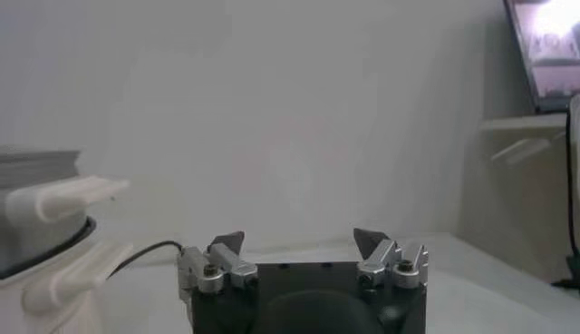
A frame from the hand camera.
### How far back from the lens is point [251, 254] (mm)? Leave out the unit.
559

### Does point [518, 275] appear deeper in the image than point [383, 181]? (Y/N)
N

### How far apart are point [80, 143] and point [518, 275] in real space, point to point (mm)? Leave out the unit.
733

